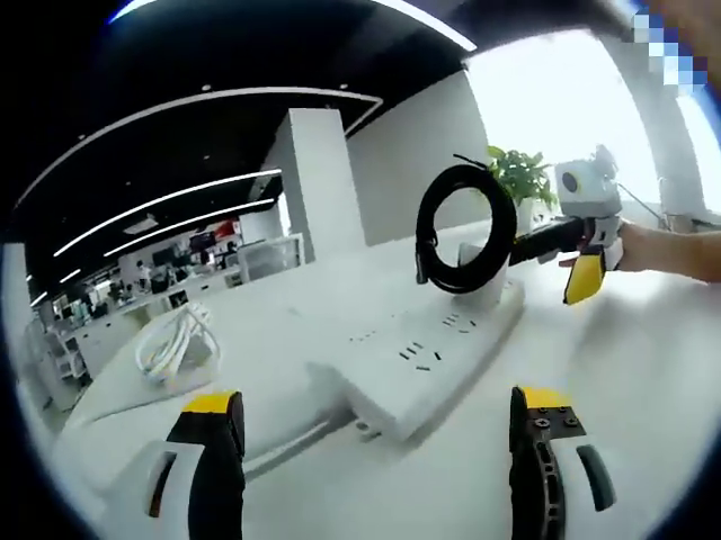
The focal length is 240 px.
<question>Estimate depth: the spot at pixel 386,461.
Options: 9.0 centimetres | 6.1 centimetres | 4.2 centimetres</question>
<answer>9.0 centimetres</answer>
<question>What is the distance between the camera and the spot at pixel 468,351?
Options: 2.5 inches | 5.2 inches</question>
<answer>5.2 inches</answer>
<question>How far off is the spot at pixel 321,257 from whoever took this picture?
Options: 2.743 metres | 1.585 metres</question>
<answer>2.743 metres</answer>
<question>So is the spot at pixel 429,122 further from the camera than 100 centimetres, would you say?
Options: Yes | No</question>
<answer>Yes</answer>
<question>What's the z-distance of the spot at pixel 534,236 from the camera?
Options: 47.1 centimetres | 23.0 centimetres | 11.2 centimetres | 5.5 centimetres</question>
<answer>23.0 centimetres</answer>
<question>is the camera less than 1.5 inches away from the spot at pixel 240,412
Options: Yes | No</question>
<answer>No</answer>
